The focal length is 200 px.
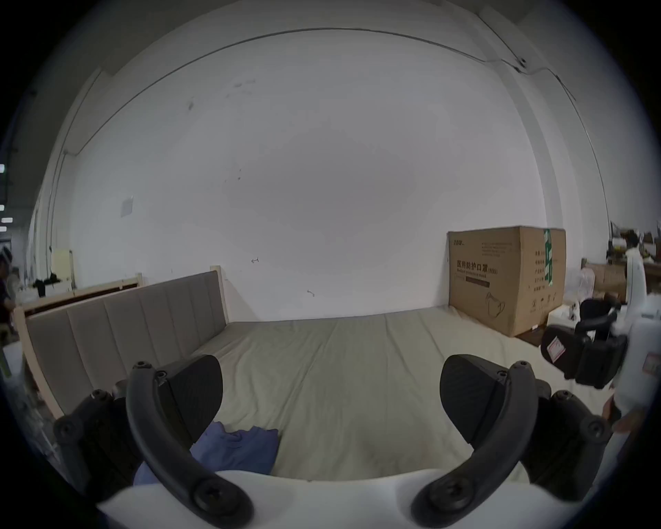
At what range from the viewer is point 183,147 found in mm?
1065

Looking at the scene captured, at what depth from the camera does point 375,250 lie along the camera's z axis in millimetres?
1146

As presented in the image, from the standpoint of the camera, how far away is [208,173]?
43.13 inches

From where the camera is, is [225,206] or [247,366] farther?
[225,206]

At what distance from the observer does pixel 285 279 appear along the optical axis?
3.822ft

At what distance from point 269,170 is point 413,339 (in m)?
1.235

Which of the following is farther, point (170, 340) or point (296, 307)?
point (296, 307)

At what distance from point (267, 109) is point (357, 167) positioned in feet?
2.620

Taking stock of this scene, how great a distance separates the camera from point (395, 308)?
1.178 metres

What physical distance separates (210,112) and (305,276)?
59.57 inches

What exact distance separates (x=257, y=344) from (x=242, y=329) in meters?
0.266

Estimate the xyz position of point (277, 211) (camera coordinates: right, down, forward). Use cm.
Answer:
(-32.3, -32.3, 112.8)

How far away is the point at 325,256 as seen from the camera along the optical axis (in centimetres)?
115.3

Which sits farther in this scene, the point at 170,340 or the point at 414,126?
the point at 414,126

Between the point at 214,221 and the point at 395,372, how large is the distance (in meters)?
1.299

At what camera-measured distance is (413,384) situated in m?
0.495

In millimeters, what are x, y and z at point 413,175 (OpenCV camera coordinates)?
(524, -567, 1087)

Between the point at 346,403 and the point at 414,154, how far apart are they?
1355mm

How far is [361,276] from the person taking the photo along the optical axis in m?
1.162

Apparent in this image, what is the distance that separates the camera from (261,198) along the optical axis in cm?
112.0

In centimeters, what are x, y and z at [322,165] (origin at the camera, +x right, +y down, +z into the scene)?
(-4.9, -61.3, 109.8)
